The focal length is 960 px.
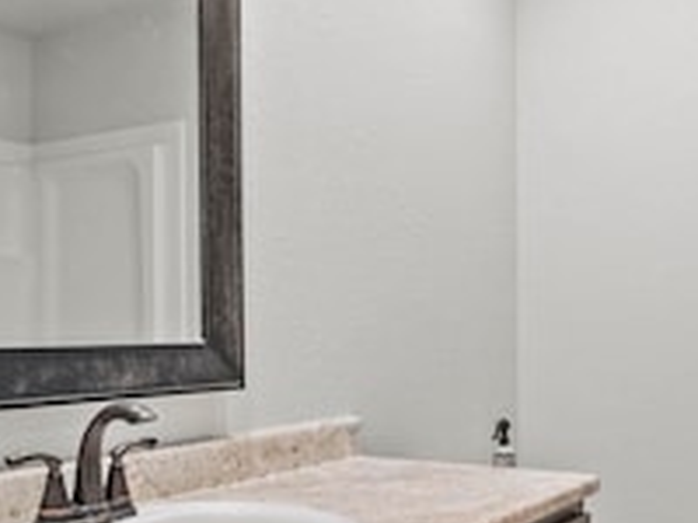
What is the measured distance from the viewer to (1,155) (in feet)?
4.80

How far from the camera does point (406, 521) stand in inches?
55.1

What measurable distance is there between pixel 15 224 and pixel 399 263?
41.3 inches

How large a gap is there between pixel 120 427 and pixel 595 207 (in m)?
1.63

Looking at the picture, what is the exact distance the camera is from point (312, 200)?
2.05 m

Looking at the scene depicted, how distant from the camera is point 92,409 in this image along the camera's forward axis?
1556mm

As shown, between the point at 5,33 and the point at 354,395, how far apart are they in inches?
40.6

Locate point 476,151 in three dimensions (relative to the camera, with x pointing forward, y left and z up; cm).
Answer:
(268, -36, 30)

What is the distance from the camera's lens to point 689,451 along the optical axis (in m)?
2.52

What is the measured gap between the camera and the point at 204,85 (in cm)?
179

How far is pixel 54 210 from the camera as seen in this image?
153 cm

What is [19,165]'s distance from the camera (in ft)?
4.88

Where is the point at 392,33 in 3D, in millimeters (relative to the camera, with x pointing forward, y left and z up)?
(2341, -115, 536)

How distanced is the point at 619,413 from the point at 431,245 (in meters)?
0.75

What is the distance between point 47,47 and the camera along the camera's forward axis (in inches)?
61.0

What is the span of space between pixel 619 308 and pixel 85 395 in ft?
5.40

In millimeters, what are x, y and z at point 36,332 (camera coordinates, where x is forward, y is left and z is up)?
(1472, 455, -111)

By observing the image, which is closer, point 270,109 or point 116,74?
point 116,74

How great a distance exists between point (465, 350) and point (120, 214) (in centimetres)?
121
